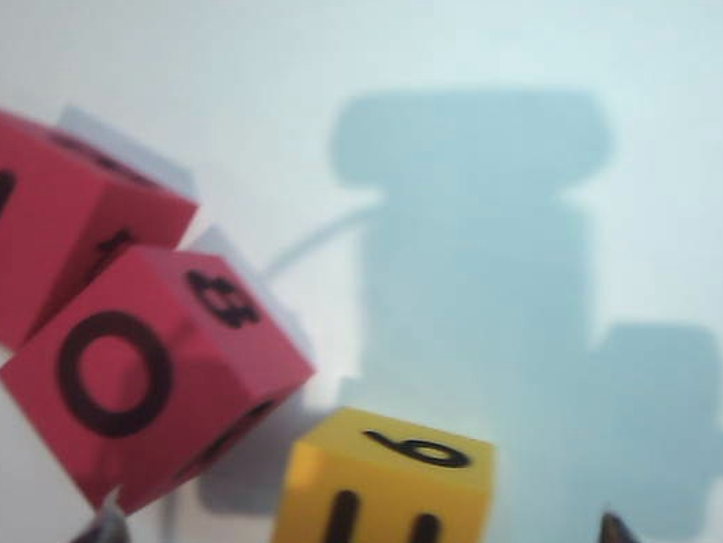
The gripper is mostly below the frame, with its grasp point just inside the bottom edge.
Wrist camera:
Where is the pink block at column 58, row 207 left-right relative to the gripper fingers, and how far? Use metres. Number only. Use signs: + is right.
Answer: -0.083
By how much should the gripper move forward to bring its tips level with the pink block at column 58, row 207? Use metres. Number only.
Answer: 0.080
